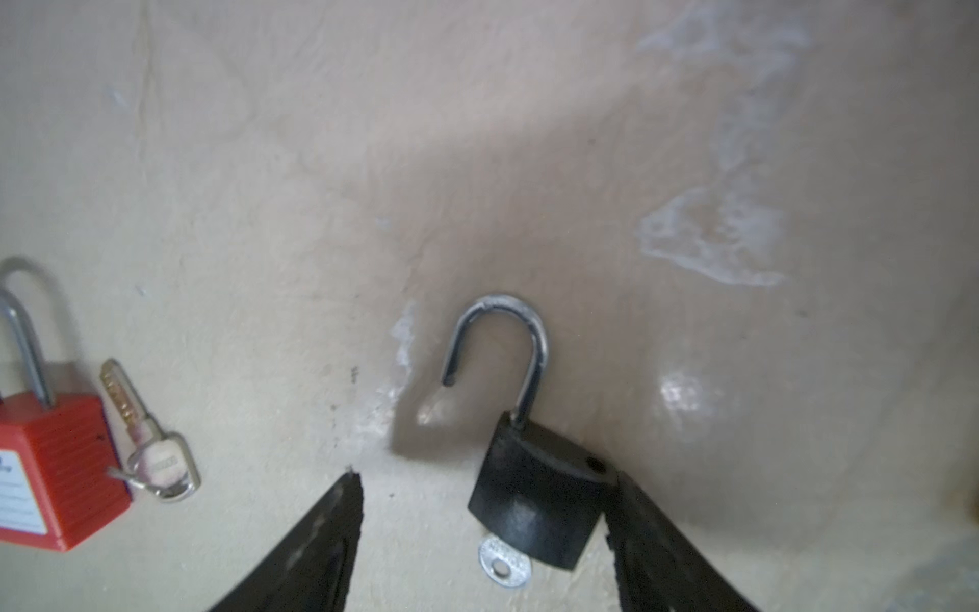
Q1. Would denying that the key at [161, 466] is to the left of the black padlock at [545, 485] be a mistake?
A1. Yes.

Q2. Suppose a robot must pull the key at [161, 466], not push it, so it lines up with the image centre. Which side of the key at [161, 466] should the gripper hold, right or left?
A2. Right.

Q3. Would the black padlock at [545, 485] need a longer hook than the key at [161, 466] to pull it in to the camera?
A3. No.

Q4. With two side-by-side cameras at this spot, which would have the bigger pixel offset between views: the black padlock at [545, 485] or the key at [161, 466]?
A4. The black padlock.

